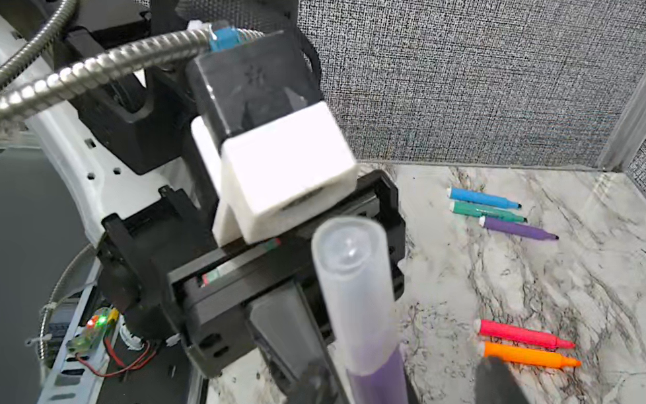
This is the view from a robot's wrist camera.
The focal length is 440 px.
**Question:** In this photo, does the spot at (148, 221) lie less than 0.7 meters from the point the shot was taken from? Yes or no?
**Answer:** Yes

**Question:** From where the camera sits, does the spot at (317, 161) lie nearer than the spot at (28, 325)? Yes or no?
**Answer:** Yes

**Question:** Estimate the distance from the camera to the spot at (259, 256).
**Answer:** 0.184 meters

